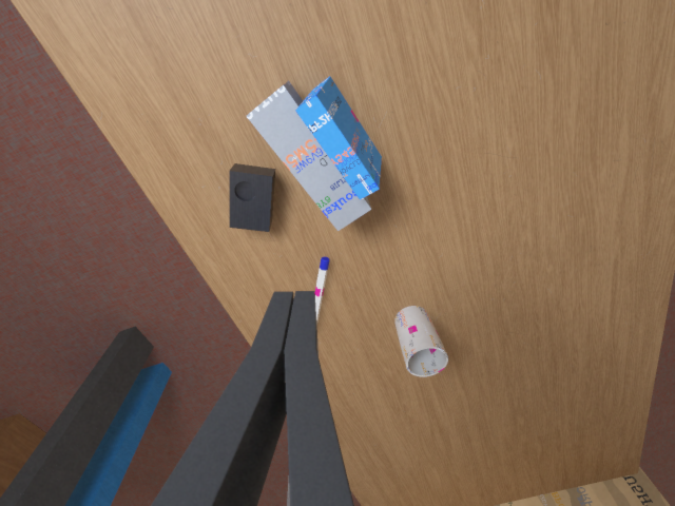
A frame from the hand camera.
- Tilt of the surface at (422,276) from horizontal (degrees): 0
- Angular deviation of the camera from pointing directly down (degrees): 30
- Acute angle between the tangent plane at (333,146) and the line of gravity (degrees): 77
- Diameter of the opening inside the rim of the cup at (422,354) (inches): 2
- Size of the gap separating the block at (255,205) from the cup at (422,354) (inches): 8
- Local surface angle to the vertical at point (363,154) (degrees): 14
